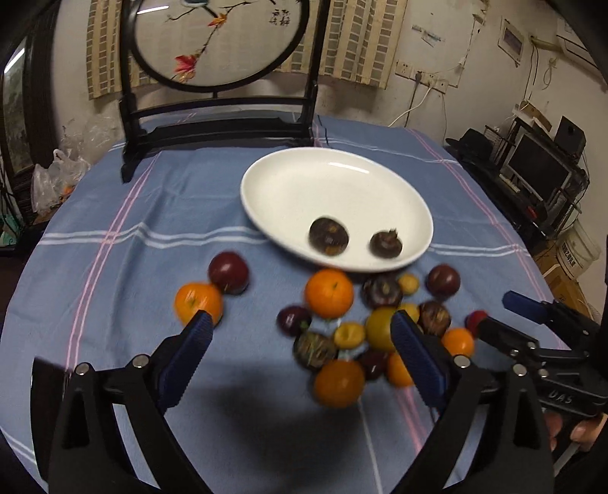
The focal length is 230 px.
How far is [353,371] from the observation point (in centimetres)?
14.2

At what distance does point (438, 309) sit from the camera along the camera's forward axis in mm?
201

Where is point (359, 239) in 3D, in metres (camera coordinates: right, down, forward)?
(0.070, -0.013, 0.275)

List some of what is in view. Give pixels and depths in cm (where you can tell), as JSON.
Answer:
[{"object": "white plate", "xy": [334, 178], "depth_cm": 35.7}, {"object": "bird", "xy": [196, 3]}, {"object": "monitor", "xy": [539, 167]}, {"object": "blue checked cloth", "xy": [151, 212], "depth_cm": 25.1}]

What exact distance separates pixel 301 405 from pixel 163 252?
208 mm

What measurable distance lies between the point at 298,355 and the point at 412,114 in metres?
1.297

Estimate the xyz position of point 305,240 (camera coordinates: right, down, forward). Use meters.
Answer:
(0.005, -0.010, 0.258)

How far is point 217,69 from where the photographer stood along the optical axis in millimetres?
283

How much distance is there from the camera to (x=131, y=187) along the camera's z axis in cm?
29.8

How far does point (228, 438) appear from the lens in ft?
0.411

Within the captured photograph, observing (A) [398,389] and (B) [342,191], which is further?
(B) [342,191]

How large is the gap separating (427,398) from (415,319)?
0.485 ft

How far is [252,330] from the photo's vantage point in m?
0.192

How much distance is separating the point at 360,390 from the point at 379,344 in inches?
1.87

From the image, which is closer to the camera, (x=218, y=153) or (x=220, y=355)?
(x=220, y=355)

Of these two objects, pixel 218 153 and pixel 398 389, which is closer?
pixel 398 389

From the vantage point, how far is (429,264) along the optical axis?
26.9 cm

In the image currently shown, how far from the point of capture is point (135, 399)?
4.6 centimetres
